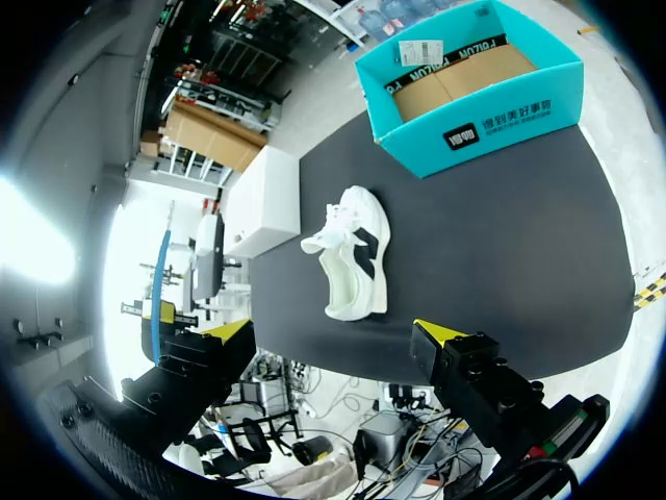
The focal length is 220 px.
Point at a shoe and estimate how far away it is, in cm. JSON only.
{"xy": [352, 240], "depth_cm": 41.6}
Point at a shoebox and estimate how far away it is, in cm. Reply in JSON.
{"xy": [472, 82], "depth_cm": 31.7}
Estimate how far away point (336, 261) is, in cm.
43.1
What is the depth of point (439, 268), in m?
0.37
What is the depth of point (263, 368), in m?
1.96
